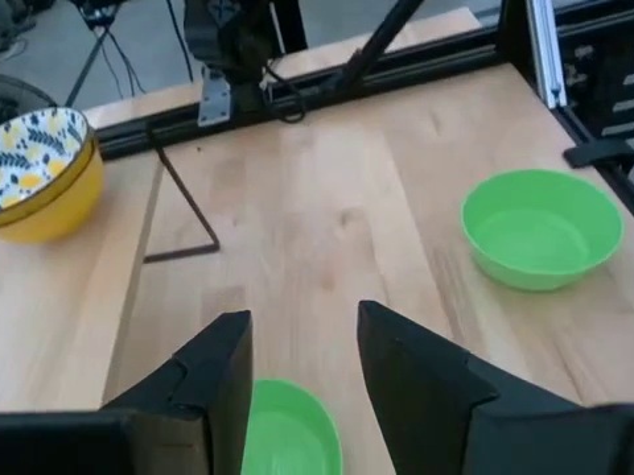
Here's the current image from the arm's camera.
[request] To protect a centred gripper from the green bowl seen at (x=543, y=228), on which side should a bumper pad go, right or left?
[reply] right
[request] Would the green bowl seen at (x=543, y=228) be right of centre in a horizontally flipped copy of this image?
[reply] no
